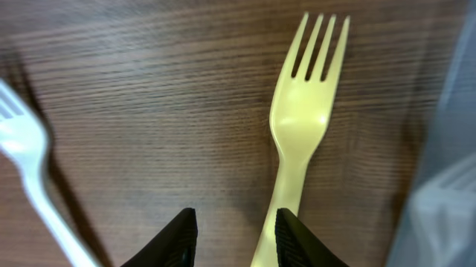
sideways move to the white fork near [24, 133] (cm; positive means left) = +10.7
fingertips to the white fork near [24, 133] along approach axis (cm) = 3.7
